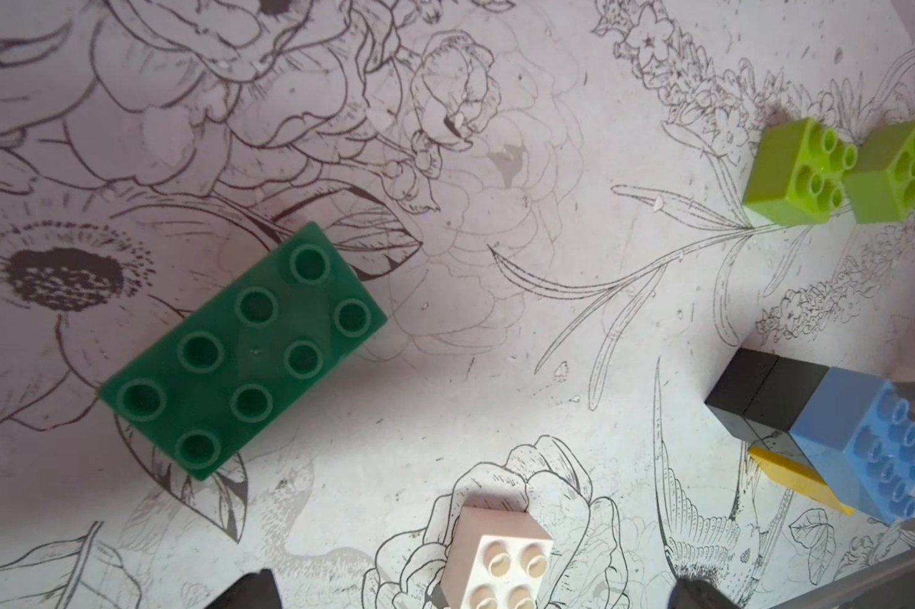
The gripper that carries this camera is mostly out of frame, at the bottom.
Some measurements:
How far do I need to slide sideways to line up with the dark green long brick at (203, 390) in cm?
6.6cm to the left
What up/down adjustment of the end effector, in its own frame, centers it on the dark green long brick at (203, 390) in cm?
3.7cm up
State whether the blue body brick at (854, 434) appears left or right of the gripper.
right
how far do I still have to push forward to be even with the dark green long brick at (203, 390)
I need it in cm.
2.6cm
